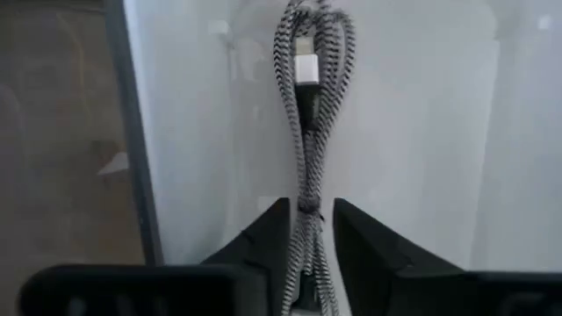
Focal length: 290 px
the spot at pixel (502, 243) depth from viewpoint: 15.2 cm
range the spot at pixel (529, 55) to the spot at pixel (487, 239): 9.3 cm
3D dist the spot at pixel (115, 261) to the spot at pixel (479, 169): 18.5 cm
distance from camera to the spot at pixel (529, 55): 13.1 cm
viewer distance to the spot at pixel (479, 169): 14.1 cm
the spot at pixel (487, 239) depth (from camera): 15.0 cm
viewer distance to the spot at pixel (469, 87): 13.1 cm
